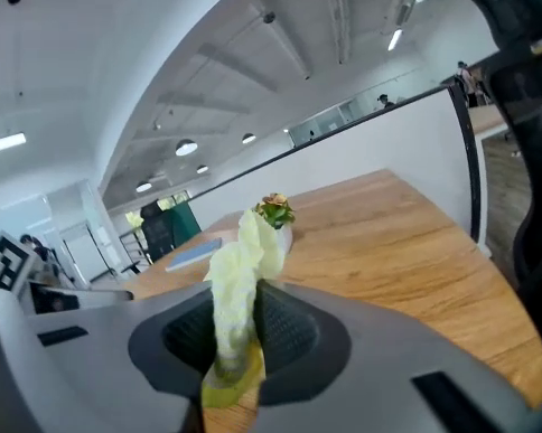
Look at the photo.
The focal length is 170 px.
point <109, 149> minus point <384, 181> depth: 116.7 centimetres
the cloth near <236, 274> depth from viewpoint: 9.1 centimetres
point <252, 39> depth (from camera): 226.8 centimetres
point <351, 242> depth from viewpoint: 34.6 centimetres
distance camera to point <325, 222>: 48.4 centimetres
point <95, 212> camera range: 243.8 centimetres
